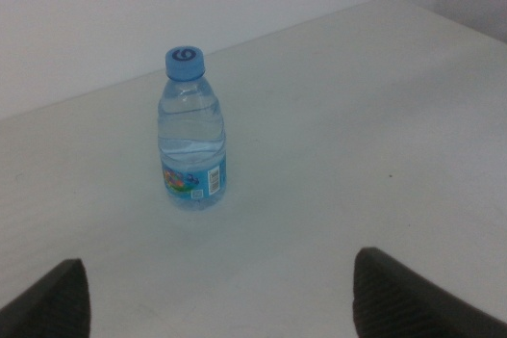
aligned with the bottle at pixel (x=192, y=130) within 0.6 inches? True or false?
False

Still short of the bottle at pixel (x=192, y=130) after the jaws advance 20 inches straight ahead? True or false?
False

